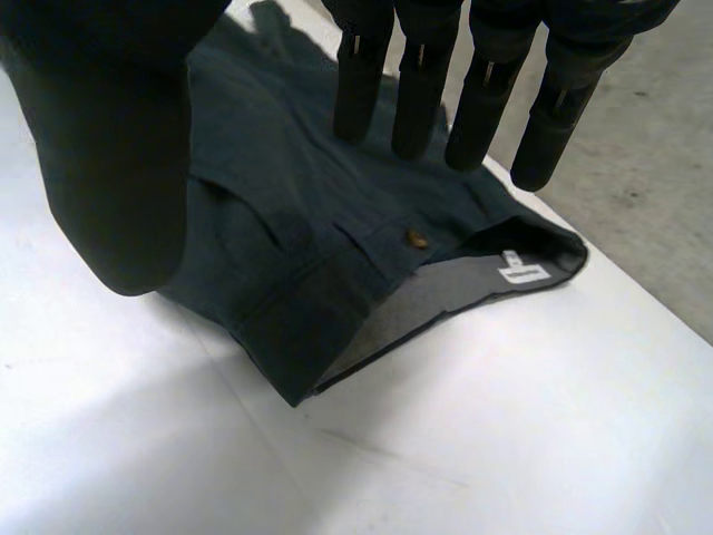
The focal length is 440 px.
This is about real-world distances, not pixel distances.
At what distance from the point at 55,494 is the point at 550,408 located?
0.259 metres

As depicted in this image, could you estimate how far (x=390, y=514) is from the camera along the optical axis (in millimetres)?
182

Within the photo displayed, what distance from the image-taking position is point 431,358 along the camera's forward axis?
25.9 cm

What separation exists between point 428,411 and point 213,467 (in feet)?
0.366

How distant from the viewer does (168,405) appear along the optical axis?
0.566 feet

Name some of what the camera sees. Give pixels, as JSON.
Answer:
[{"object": "white label", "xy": [518, 273]}, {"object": "brown button", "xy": [419, 239]}, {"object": "waistband", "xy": [367, 301]}]

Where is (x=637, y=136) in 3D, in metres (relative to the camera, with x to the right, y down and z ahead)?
(0.344, -0.153, 0.524)

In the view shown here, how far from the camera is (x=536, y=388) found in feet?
0.924

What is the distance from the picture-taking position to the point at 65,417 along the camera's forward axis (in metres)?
0.155

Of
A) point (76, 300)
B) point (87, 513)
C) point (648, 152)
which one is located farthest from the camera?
point (648, 152)

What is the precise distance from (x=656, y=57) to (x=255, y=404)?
57.7 cm

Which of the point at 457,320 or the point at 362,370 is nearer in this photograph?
the point at 362,370

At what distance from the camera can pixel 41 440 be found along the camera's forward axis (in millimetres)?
148

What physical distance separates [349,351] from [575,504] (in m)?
0.145

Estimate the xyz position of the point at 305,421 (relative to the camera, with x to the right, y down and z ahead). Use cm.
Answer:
(-2.1, 7.0, 19.3)

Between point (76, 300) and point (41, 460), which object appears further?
point (76, 300)

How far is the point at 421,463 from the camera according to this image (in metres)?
0.205

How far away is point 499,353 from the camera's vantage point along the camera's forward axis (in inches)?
11.42
